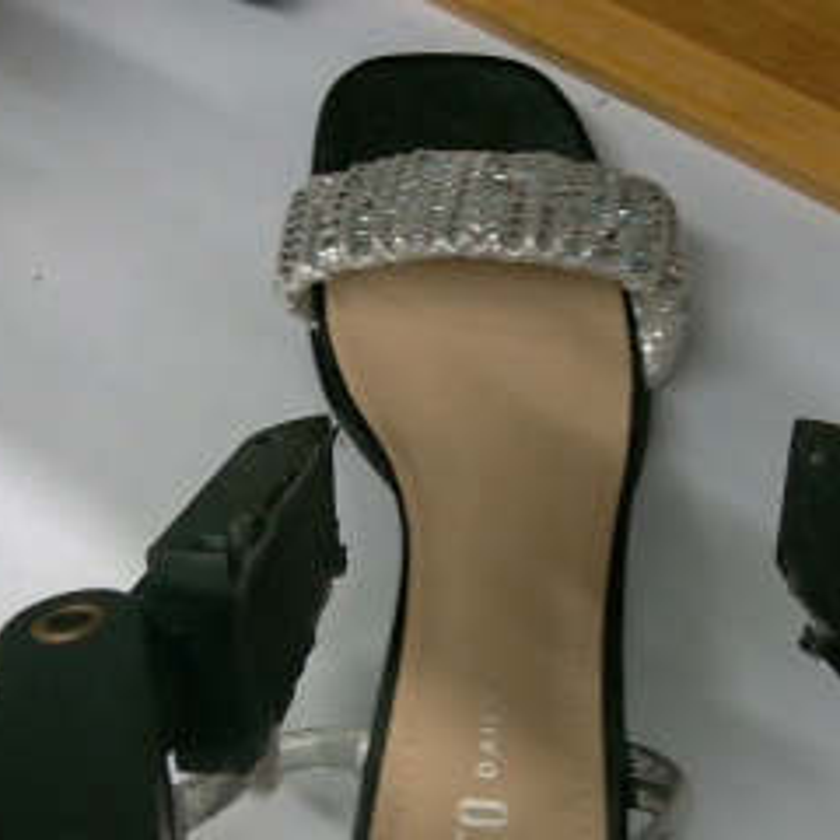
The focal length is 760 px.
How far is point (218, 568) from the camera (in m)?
0.068
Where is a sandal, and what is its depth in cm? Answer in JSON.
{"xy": [495, 355], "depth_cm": 18.9}
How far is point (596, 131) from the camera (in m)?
0.217
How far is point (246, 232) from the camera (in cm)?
21.9
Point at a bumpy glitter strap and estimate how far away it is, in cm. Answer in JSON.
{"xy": [537, 208], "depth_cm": 16.0}
